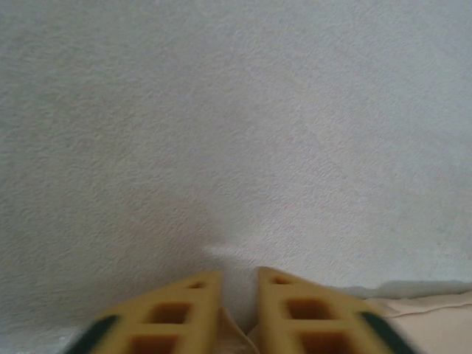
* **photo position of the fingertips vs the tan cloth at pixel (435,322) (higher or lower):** Higher.
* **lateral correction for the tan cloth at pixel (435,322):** Right: 13.0 cm.
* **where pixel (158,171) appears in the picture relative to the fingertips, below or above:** Above.
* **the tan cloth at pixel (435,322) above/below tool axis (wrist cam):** Down: 9.5 cm.
